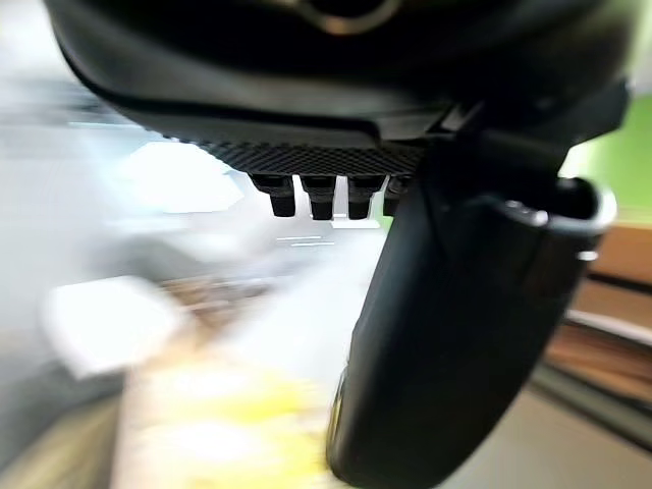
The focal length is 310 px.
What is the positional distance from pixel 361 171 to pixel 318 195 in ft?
0.184

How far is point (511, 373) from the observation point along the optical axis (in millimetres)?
62

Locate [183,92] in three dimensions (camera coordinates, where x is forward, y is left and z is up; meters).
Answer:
(0.050, 0.026, 0.027)

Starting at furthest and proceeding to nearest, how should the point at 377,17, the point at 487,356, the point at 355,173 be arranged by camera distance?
the point at 355,173
the point at 487,356
the point at 377,17

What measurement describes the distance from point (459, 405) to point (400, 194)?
0.283 ft

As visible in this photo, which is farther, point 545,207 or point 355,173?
point 355,173

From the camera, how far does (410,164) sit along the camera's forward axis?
78mm

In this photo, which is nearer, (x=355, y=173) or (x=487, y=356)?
(x=487, y=356)

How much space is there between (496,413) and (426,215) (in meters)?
0.045

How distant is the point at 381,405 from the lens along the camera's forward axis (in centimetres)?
7.2

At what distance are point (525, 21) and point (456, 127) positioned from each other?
17 millimetres

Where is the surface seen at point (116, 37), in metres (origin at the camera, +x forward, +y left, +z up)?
(0.042, 0.031, 0.031)

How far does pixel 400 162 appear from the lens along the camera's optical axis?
0.076 m

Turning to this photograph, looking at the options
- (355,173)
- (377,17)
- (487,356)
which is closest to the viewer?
(377,17)

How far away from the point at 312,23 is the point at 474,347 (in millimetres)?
59

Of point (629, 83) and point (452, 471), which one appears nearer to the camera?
point (629, 83)

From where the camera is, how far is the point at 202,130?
0.061m

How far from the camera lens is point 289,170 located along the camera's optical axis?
0.092 m

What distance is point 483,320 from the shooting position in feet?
0.188

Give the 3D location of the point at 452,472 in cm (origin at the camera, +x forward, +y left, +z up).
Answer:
(8.0, -2.8, -5.4)

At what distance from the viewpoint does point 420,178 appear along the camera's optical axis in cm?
6.0

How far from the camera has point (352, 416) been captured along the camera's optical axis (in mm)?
81

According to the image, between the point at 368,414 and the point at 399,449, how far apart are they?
14 mm
